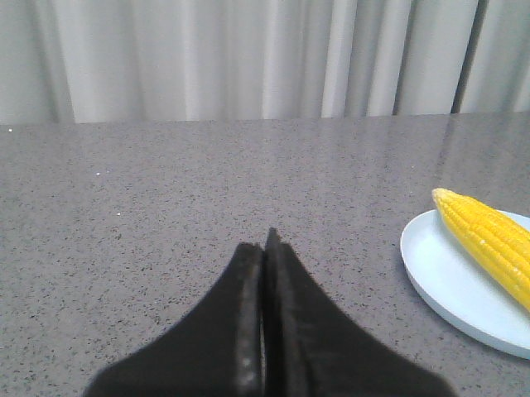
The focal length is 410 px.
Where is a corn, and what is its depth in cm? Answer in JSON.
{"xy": [495, 240], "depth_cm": 34.8}
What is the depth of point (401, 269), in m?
0.37
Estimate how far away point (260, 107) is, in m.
0.70
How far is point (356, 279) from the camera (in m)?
0.36
